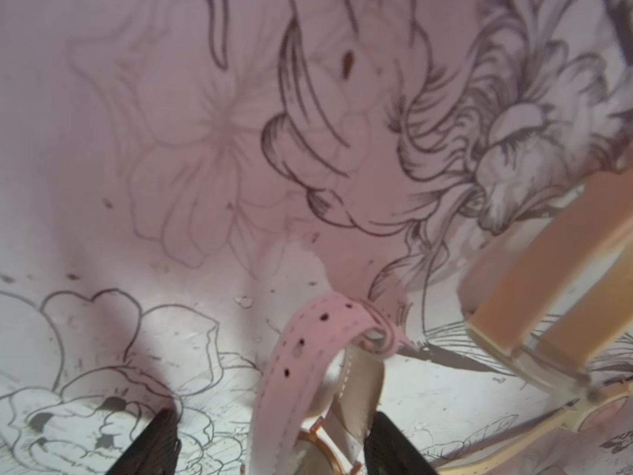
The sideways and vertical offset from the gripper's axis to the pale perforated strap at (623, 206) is 8.6 cm right and 6.6 cm up.
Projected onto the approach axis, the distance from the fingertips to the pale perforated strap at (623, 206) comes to 0.9 cm.
